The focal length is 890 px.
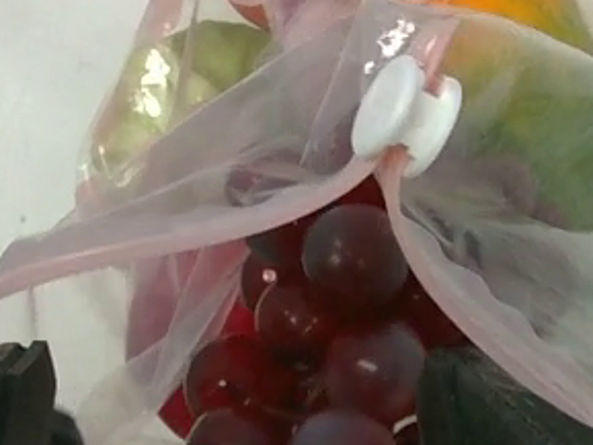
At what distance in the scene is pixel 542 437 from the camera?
9.9 centimetres

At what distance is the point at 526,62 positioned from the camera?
0.226m

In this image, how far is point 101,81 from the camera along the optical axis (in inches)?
17.40

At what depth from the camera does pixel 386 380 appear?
7.30 inches

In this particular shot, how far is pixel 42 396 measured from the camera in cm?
14.2

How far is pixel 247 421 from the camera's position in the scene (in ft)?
0.656

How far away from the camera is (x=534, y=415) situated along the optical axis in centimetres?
10.7

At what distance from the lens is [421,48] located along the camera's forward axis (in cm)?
19.9

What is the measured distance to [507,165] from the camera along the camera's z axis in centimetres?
22.7
